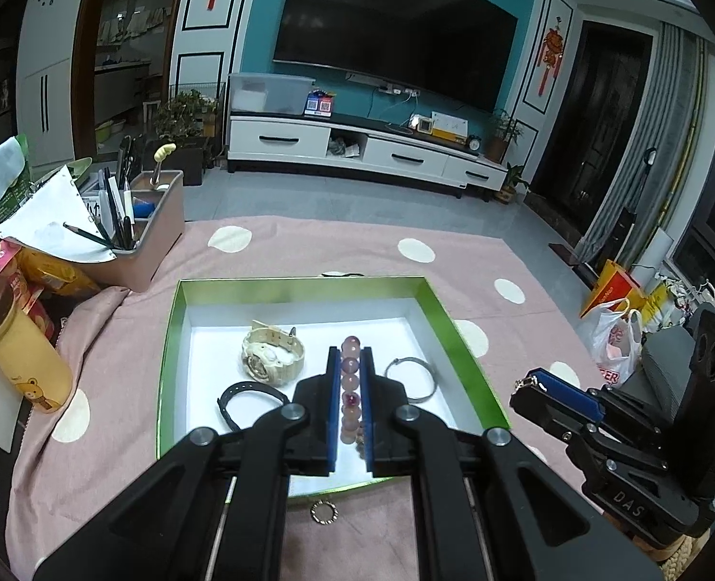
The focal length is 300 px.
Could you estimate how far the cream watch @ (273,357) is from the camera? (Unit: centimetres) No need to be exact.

25

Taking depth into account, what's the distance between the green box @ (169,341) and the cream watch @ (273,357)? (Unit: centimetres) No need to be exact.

9

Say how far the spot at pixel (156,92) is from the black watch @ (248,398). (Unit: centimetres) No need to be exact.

383

